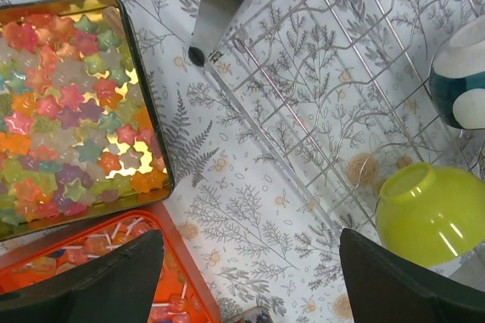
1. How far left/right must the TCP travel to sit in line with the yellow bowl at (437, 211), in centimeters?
15.7 cm right.
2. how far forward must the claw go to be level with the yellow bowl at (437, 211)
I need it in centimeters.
Approx. 8.9 cm.
